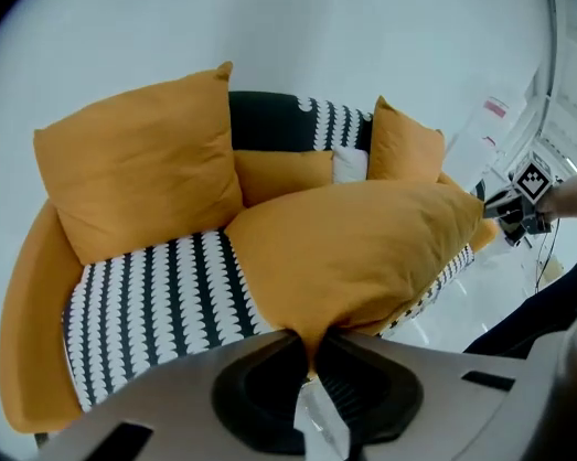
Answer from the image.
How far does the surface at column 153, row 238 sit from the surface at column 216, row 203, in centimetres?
18.3 centimetres
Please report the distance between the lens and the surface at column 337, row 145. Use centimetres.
56.5 centimetres
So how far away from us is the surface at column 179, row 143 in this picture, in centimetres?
28.0 centimetres
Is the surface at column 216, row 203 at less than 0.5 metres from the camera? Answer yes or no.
Yes
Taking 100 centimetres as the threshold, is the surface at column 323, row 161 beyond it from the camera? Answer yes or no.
No
